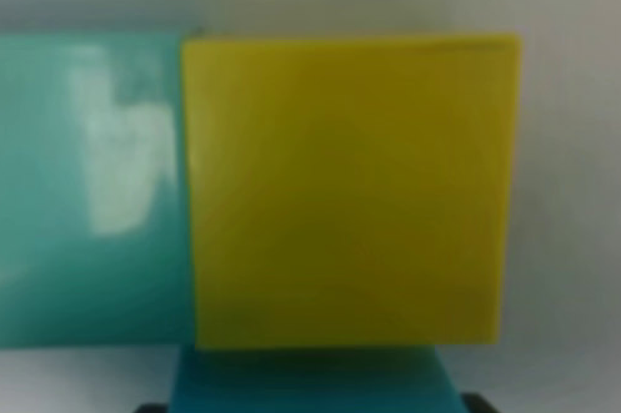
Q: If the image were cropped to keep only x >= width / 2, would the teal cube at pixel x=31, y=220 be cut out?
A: Yes
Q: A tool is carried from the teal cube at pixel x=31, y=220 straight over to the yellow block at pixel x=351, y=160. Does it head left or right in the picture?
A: Right
